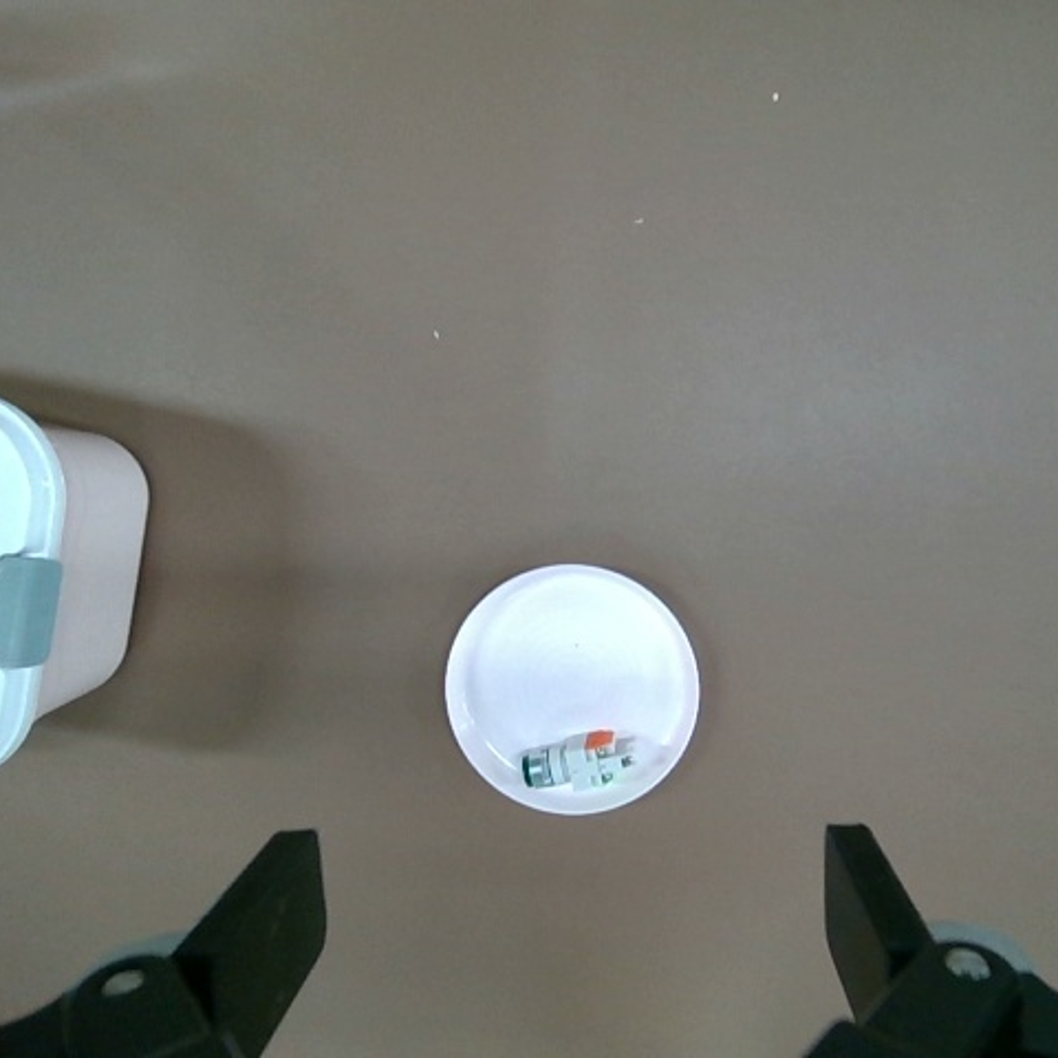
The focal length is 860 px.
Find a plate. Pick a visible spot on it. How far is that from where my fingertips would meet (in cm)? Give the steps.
Where the fingertips would meet: at (575, 843), depth ≈ 16.4 cm
Plate: at (569, 651), depth ≈ 62.7 cm
Ahead = object depth − fingertip depth = 62.7 − 16.4 = 46.3 cm
Right of the fingertips ≈ -3.4 cm
Down from the fingertips ≈ 2.7 cm
Straight-line distance = √(ahead² + right² + down²) = √(46.3² + (-3.4)² + 2.7²) = 46.5 cm
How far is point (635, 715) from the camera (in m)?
0.63
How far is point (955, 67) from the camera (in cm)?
59.3
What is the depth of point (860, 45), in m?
0.59
